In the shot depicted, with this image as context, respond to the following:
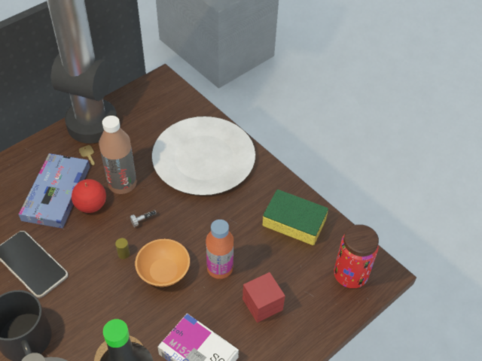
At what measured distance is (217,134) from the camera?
1416 millimetres

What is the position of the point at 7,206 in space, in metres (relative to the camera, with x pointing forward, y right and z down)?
(1.294, -0.458, 0.051)

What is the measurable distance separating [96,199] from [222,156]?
11.11 inches

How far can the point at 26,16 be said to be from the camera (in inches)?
53.16

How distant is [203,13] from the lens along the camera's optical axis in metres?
2.301

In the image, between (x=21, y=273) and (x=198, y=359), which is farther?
(x=21, y=273)

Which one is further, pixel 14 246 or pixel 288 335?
pixel 14 246

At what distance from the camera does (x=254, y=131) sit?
2.370m

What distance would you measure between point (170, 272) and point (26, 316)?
0.850ft

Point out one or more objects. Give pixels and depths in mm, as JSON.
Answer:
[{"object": "box", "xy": [53, 191], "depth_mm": 1290}, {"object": "cylinder", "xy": [122, 248], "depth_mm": 1198}]

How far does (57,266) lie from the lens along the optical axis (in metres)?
1.203

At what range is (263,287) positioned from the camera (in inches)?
44.72

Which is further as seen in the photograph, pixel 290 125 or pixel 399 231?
pixel 290 125

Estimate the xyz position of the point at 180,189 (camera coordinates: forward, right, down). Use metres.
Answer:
(1.311, -0.120, 0.019)

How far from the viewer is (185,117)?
145.4 centimetres

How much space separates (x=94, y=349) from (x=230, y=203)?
38.4cm

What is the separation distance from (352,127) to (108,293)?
142.8 centimetres

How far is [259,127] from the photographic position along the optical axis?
2384mm
